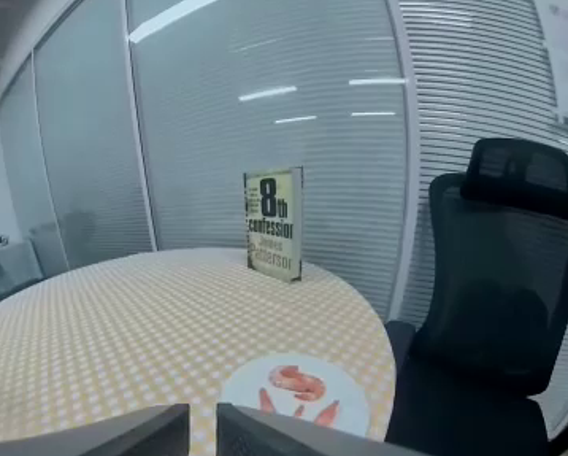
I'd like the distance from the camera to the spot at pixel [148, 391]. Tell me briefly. From the viewpoint of this photo, the spot at pixel [148, 391] is 20.1 centimeters away.
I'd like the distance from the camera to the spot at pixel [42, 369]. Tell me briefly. From the viewpoint of this photo, the spot at pixel [42, 369] is 18.7 centimeters away.
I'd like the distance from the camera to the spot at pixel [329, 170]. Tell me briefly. From the viewpoint of this photo, the spot at pixel [329, 170] is 85.1 centimeters away.
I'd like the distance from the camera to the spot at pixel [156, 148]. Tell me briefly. From the viewpoint of this photo, the spot at pixel [156, 148] is 99.6 centimeters away.
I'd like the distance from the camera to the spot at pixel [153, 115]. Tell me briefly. From the viewpoint of this photo, the spot at pixel [153, 115] is 97.0 centimeters away.
